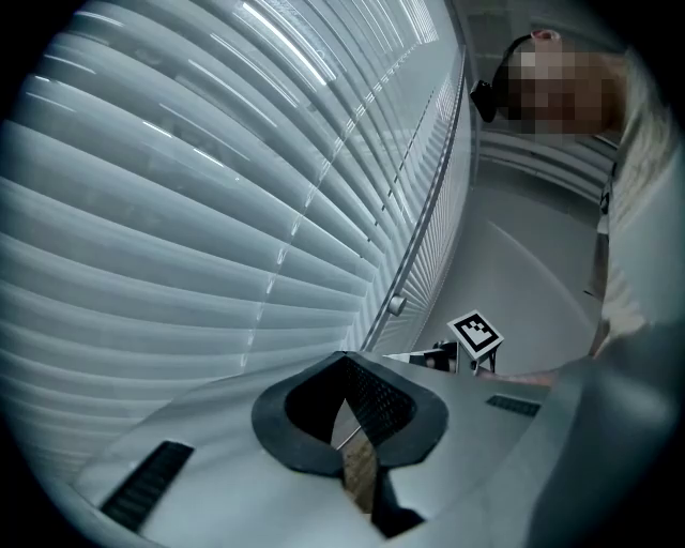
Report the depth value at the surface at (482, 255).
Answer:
1259 mm
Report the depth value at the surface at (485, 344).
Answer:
160 mm
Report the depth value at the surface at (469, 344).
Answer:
160 mm
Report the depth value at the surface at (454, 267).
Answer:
1349 mm
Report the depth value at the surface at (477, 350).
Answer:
155 mm
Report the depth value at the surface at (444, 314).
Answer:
1325 mm
